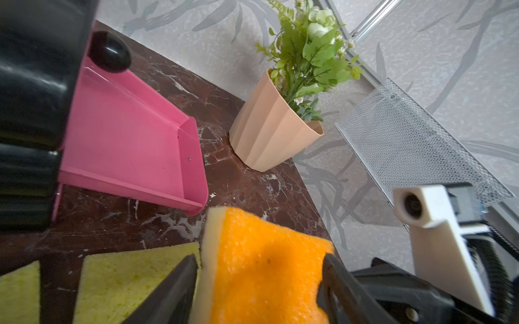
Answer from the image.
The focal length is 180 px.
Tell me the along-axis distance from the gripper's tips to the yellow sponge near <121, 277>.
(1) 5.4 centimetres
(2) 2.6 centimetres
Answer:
1
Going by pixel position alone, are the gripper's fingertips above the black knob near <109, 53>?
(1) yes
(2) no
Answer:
2
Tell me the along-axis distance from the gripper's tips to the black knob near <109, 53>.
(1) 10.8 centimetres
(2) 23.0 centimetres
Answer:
1
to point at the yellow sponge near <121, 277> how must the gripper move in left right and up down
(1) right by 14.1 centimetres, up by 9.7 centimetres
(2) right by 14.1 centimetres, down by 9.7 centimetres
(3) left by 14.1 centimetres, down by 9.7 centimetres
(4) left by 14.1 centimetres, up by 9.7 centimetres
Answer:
3
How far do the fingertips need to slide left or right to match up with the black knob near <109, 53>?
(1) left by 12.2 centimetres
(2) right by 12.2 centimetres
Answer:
1
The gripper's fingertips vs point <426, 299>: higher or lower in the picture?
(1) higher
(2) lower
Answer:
1
